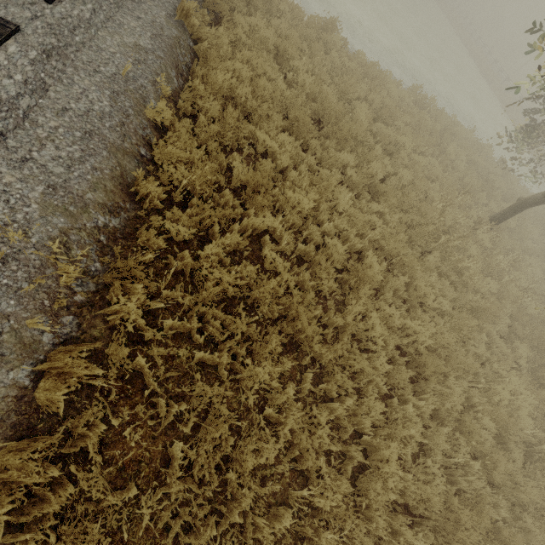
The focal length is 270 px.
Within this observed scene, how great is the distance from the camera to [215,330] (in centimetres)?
353

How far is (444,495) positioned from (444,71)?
28620 mm

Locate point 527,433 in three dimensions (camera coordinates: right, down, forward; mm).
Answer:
(5232, 3310, 5590)

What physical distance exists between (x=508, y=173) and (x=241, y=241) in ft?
57.3

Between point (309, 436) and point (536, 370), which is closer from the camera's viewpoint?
point (309, 436)

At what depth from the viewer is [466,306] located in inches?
264

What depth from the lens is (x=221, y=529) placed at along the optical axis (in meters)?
2.88

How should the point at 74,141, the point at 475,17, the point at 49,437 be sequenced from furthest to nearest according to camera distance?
the point at 475,17, the point at 74,141, the point at 49,437

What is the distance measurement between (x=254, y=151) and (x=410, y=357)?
5375mm

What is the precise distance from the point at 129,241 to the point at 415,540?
561 centimetres

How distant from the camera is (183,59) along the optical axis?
558cm

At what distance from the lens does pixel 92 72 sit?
403 centimetres

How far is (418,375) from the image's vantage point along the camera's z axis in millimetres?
5391

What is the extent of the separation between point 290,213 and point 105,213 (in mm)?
3194

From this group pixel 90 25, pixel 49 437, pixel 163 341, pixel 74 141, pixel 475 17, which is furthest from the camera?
pixel 475 17

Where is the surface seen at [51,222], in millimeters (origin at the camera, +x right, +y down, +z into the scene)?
(-2401, -541, 2961)

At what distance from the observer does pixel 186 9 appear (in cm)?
561

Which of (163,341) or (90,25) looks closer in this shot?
(163,341)

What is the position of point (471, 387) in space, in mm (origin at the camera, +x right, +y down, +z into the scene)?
(4127, 2395, 5656)

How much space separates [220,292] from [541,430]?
25.1 feet

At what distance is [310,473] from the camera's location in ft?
11.6

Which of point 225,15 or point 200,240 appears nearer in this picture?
point 200,240

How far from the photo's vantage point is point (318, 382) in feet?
14.2
